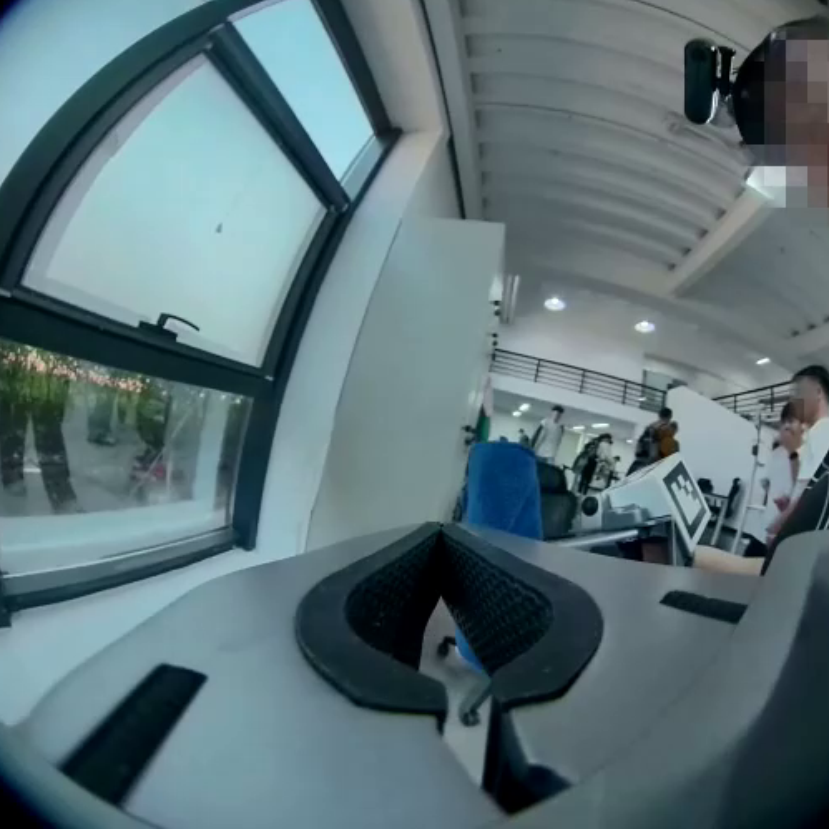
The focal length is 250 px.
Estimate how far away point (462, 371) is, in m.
0.758
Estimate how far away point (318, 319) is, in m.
0.896
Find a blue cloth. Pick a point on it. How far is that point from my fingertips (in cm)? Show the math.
Where the fingertips would meet: at (451, 515), depth ≈ 11.0 cm
Blue cloth: at (500, 484), depth ≈ 13.1 cm
Forward = object depth − fingertip depth = 13.1 − 11.0 = 2.1 cm
Right of the fingertips ≈ 2.8 cm
Down from the fingertips ≈ -0.7 cm
Straight-line distance = √(forward² + right² + down²) = √(2.1² + 2.8² + (-0.7)²) = 3.6 cm
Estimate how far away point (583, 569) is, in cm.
6.5
